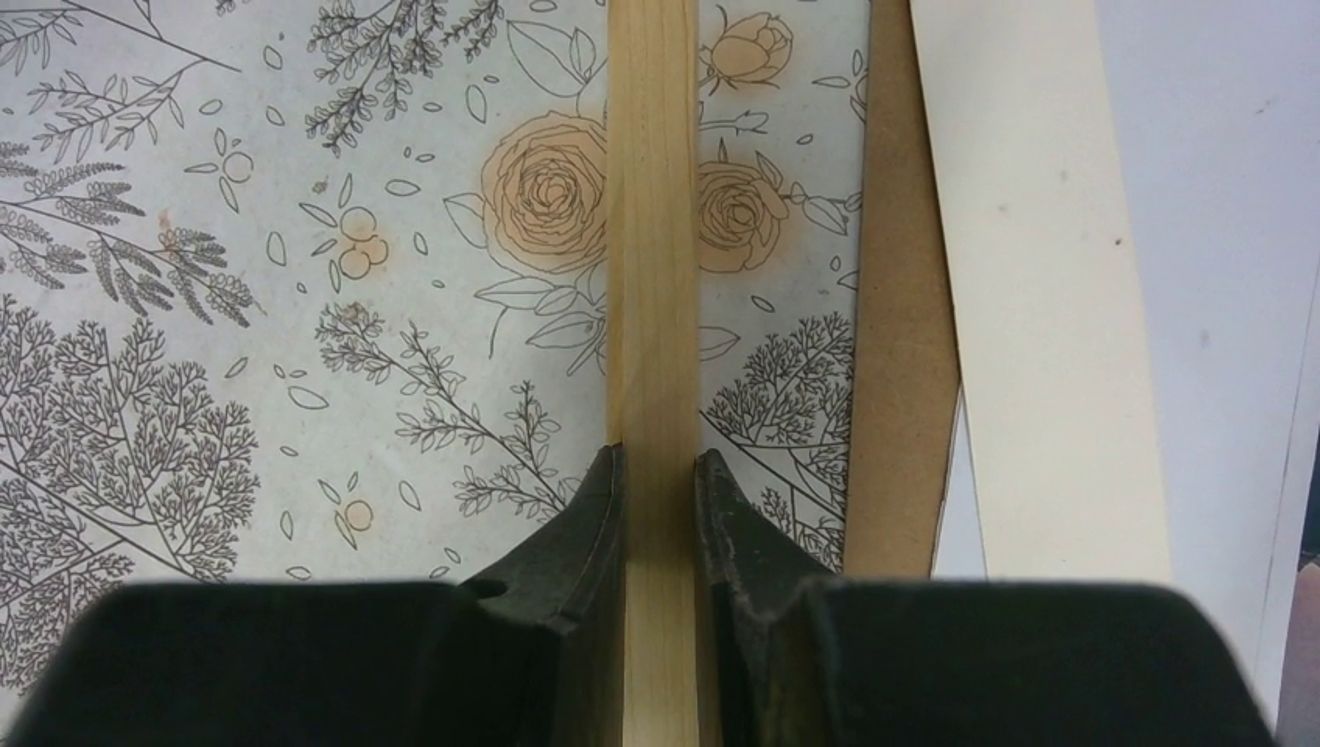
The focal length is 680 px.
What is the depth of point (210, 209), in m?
0.171
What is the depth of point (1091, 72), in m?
0.145
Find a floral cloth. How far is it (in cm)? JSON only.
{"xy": [304, 248], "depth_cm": 16.8}
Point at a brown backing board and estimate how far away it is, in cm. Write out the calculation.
Location: (905, 380)
Opposite edges: (859, 286), (949, 291)
Span in pixels = √((949 − 859)² + (291 − 286)²) = 90 px
True span ≈ 2.0 cm
Distance from the camera = focal length × true span ÷ span in pixels = 680 × 2.0 ÷ 90 = 15.1 cm
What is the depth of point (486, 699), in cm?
4.1
